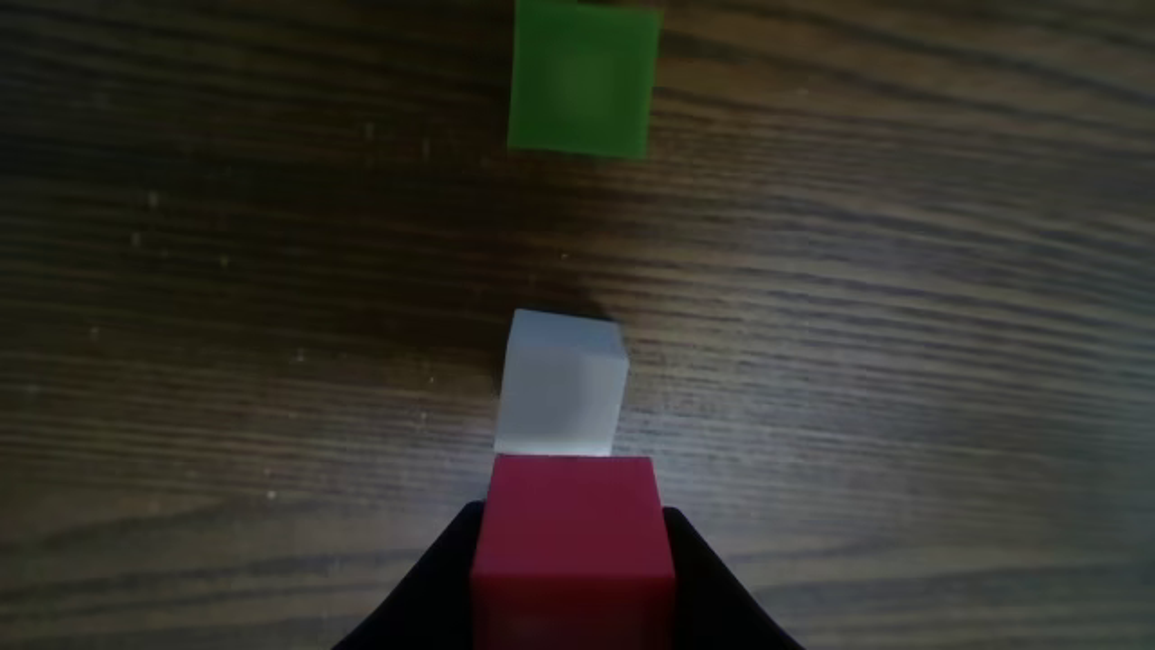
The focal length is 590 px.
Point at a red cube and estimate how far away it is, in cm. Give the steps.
Location: (571, 578)
Edge pixels: (477, 552), (670, 552)
Size in pixels = 670 − 477 = 193 px
Real size ≈ 2.5 cm
Distance = focal length × real size / size in pixels = 590 × 2.5 / 193 = 7.6 cm
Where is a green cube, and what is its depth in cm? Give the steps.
Location: (583, 44)
Edge pixels: (514, 71), (652, 84)
Size in pixels = √((652 − 514)² + (84 − 71)²) = 139 px
Real size ≈ 2.5 cm
Distance = focal length × real size / size in pixels = 590 × 2.5 / 139 = 10.6 cm
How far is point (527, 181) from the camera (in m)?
0.136
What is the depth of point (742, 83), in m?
0.132
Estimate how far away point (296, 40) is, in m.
0.127
